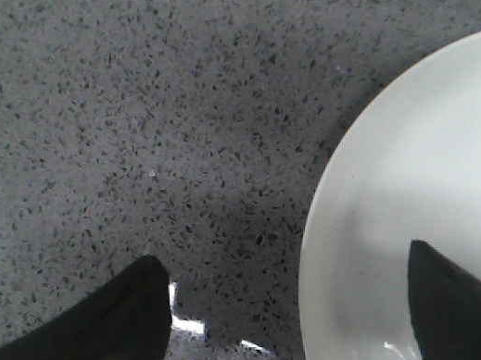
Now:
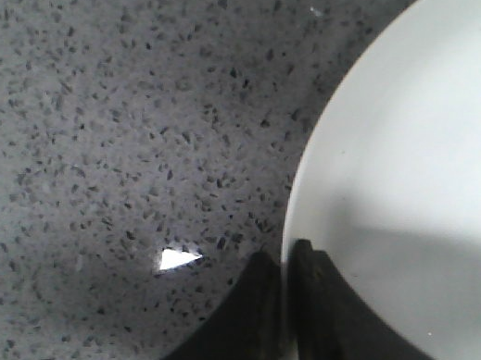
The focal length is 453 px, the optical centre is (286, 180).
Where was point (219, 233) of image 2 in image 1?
[258, 232]
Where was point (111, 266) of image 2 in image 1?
[172, 252]
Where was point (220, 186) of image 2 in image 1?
[261, 195]
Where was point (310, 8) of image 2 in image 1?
[337, 67]
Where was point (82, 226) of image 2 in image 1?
[152, 219]
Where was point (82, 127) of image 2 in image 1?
[159, 144]
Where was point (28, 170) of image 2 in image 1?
[114, 174]
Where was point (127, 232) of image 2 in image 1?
[186, 227]
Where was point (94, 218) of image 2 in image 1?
[161, 214]
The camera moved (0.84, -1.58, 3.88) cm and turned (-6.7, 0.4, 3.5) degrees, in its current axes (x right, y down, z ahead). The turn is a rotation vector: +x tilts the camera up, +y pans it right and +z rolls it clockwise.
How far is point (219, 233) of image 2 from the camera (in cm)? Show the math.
In image 1: (258, 232)
Lens distortion: small
Without the rotation = (258, 232) rotated by (6.7, -0.4, -3.5) degrees = (257, 181)
Shift in y = 181 - 233 = -52 px
Pixels from centre = 181 - 180 = 1 px
Depth = (focal length * move down - pixels from centre * move ahead) / shift = (453 * (-1.58) - 1 * 3.88) / (-52) = (-715.74 - 3.88) / (-52) = -719.62 / (-52) = 13.8 cm
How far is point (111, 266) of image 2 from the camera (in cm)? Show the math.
In image 1: (172, 252)
Lens distortion: small
Without the rotation = (172, 252) rotated by (6.7, -0.4, -3.5) degrees = (173, 205)
Shift in x = 173 - 111 = 62 px
Pixels from centre = 173 - 286 = -113 px
Depth = (focal length * move right - pixels from centre * move ahead) / shift = (453 * 0.84 - (-113) * 3.88) / 62 = (380.52 - (-438.44)) / 62 = 818.96 / 62 = 13.2 cm
